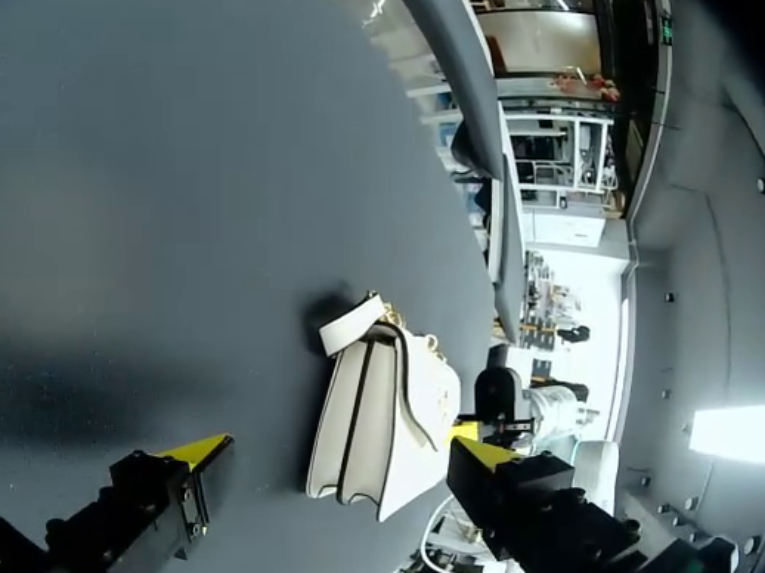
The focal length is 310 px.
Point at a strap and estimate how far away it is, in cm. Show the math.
Position in the image: (352, 325)
Endpoints: (323, 344), (385, 305)
Size in the image = √((385 - 323)² + (344 - 305)²) = 73 px
Physical size ≈ 5.2 cm
Distance from the camera = focal length × physical size / size in the image = 310 × 5.2 / 73 = 22.1 cm
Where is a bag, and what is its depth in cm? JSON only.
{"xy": [392, 402], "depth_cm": 20.1}
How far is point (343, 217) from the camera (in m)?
0.22
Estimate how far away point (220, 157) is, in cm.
13.1
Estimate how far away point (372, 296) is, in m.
0.21
